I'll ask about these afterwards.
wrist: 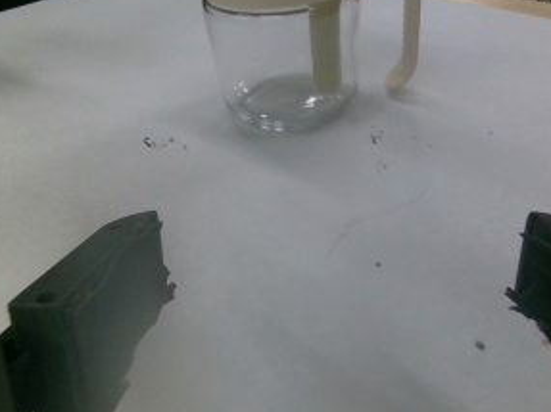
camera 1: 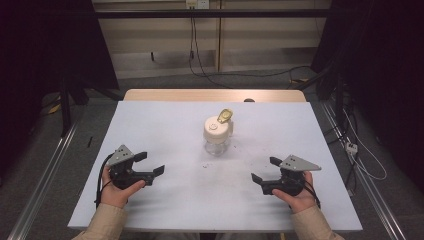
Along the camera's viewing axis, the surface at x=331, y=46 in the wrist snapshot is 21.0 centimeters out.
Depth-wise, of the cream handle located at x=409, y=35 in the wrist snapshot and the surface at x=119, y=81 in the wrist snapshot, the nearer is the cream handle located at x=409, y=35 in the wrist snapshot.
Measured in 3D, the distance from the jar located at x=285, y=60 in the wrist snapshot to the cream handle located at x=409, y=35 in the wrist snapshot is 7.8 centimeters.
